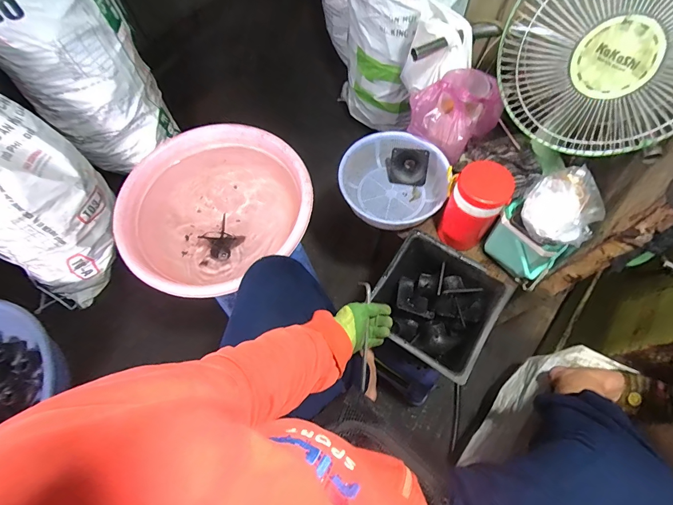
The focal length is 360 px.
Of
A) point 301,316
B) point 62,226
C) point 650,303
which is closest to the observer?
point 301,316

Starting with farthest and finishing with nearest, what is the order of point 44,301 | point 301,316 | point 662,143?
point 44,301, point 662,143, point 301,316

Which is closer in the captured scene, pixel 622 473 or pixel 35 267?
pixel 622 473

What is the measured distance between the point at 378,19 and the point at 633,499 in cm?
115.8

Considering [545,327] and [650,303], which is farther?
[545,327]

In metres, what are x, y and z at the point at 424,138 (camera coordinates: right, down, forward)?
(0.218, -0.280, 0.877)

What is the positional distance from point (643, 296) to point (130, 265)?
111.8cm

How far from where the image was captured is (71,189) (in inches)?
43.14

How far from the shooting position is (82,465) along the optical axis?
151mm

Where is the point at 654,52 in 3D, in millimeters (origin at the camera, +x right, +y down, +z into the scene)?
(464, -291, 517)

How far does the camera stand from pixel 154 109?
1356mm

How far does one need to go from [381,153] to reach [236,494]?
868mm

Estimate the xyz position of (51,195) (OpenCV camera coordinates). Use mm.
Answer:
(-844, -169, 1054)

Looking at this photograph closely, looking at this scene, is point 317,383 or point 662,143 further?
point 662,143

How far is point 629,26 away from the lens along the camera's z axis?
0.518m

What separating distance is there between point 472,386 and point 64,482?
3.845 feet

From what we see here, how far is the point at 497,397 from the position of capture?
3.156 feet

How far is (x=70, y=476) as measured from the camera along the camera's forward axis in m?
0.147

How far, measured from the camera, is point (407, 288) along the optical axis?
2.737 feet

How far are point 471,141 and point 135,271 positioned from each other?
0.837m

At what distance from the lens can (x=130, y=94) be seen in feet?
4.270

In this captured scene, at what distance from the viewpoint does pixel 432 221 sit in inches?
34.32

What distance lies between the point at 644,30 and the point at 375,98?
87.5cm
